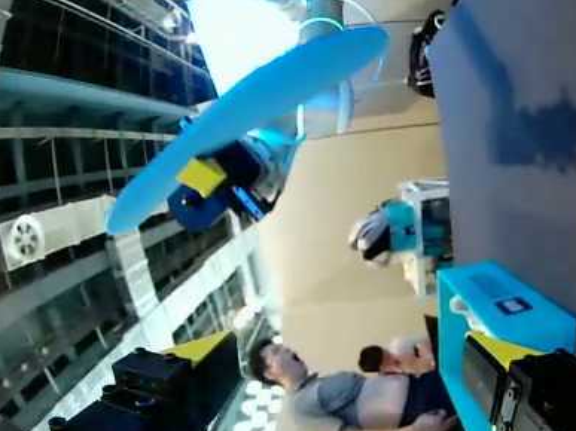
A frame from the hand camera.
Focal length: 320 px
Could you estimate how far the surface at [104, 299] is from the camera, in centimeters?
421.1cm
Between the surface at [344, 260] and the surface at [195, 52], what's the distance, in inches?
235.3in
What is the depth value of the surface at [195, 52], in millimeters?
6191mm
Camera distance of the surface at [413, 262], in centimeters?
204.7cm
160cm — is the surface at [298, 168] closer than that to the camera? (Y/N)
N
